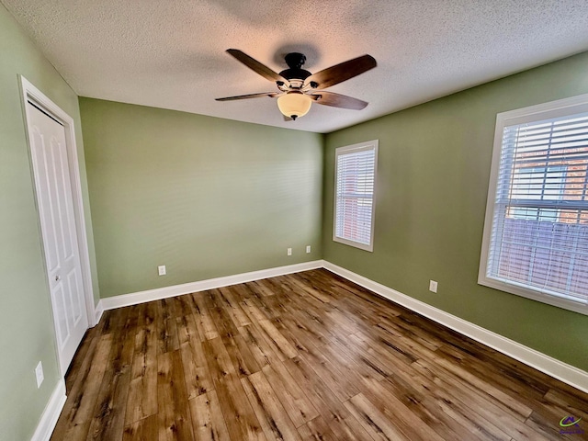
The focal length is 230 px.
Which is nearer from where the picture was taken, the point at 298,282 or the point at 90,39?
the point at 90,39

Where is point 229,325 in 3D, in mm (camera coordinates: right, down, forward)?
(-696, 1130, 2504)

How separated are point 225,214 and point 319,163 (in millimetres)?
1889

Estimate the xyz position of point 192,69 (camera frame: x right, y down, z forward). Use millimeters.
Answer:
(-844, -1256, 1938)

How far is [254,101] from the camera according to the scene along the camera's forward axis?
8.52ft

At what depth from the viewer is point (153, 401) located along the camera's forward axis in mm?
1595

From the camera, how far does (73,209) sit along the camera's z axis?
2.26 m

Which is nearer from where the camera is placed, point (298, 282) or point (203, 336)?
point (203, 336)

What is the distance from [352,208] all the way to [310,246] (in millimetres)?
1089

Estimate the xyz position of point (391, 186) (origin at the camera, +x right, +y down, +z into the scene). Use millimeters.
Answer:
(1284, -440, 3061)

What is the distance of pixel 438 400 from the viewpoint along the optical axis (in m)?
1.62

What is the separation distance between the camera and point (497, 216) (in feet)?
6.95

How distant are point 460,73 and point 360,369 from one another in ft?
8.57

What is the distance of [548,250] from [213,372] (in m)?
2.83

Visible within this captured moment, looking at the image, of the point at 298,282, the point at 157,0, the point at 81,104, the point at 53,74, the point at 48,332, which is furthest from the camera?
the point at 298,282

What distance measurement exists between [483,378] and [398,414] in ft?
2.80

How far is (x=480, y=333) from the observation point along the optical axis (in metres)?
2.27

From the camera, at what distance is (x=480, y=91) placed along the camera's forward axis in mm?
2178

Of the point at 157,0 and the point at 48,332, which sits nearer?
the point at 157,0

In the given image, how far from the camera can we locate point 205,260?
3.35m

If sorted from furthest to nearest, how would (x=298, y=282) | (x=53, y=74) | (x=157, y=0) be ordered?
1. (x=298, y=282)
2. (x=53, y=74)
3. (x=157, y=0)

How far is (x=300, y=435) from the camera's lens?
4.49 feet

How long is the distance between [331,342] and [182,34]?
8.91ft
